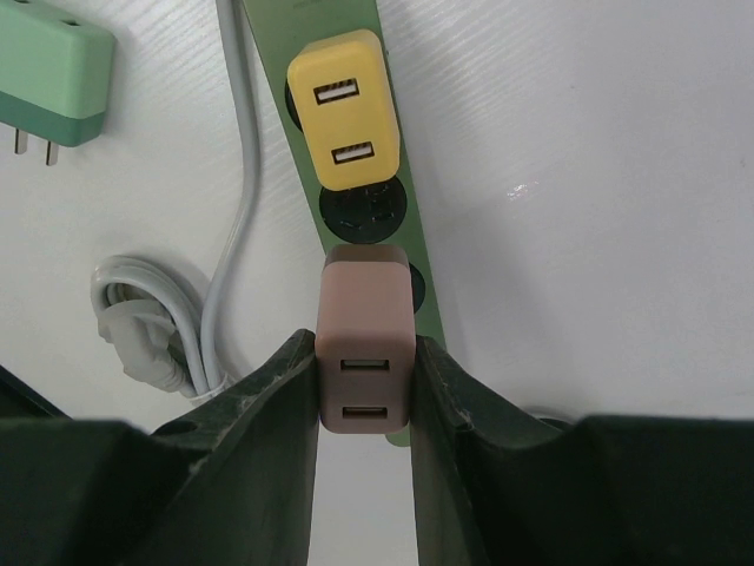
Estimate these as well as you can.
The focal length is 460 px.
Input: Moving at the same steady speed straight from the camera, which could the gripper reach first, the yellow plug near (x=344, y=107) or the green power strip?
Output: The yellow plug.
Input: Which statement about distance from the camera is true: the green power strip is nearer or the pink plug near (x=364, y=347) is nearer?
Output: The pink plug is nearer.
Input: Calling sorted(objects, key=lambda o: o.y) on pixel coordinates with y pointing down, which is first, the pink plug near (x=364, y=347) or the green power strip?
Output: The green power strip.
